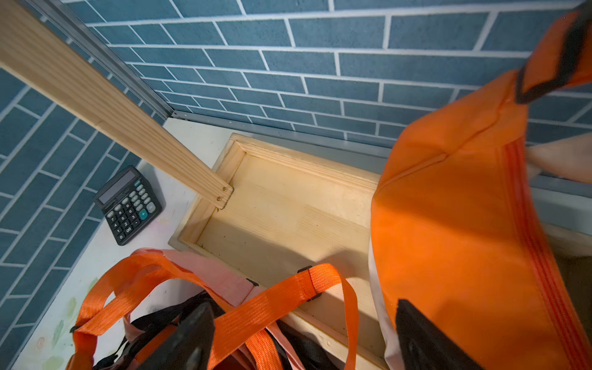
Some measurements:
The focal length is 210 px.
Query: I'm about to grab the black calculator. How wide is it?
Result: It measures about 0.120m.
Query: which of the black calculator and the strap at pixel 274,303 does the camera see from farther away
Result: I think the black calculator.
